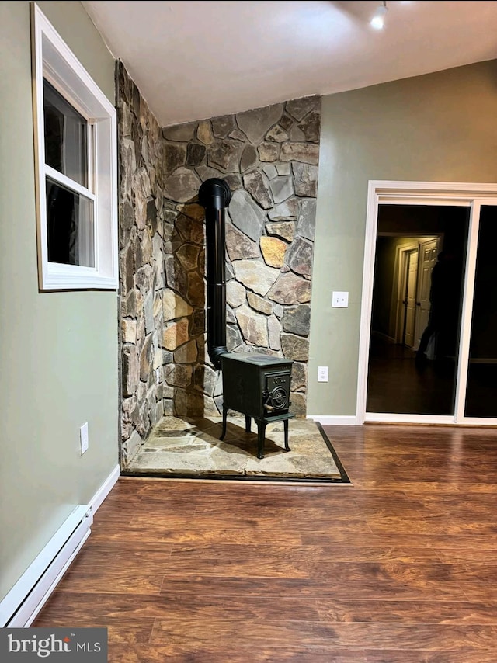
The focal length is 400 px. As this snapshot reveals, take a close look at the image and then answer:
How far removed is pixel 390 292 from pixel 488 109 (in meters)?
1.51

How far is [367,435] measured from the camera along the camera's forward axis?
10.1ft

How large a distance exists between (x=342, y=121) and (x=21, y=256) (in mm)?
2628

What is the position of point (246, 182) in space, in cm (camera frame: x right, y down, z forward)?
(-1, -114, 305)

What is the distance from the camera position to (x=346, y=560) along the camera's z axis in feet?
5.35

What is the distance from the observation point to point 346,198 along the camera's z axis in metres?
3.09

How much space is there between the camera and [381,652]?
1215mm

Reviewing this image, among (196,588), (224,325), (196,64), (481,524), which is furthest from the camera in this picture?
(224,325)

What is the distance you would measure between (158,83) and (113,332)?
1.23 meters

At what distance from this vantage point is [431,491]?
7.28 feet

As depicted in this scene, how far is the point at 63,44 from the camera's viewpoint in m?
1.35

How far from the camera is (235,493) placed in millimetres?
2141

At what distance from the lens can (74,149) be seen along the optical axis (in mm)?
1855

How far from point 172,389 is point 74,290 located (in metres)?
1.70

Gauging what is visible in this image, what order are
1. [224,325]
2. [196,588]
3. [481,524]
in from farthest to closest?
[224,325] → [481,524] → [196,588]

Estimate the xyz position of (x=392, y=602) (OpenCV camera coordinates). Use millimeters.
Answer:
(511, 962, 1410)

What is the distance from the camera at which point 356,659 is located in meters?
1.19

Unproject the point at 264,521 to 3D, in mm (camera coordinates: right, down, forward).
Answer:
(75, 899, 1885)

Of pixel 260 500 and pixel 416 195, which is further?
pixel 416 195

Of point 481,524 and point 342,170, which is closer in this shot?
point 481,524

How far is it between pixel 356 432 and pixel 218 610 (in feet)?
6.60

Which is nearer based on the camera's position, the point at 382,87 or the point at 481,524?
the point at 481,524

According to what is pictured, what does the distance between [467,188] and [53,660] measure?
11.7ft
